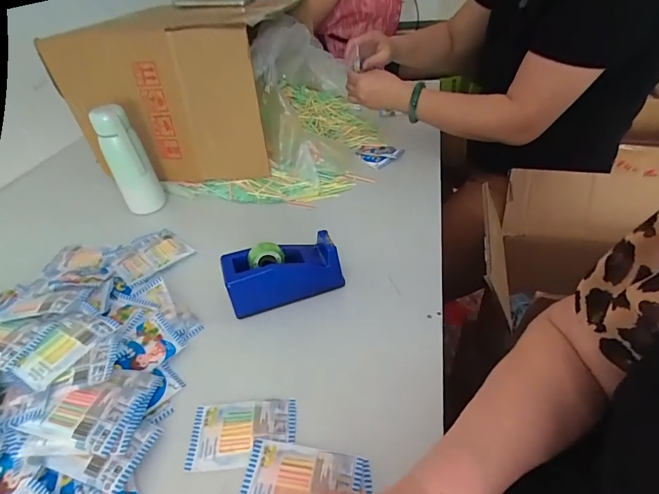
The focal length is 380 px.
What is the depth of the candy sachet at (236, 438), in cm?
37.9
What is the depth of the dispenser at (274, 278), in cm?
49.9
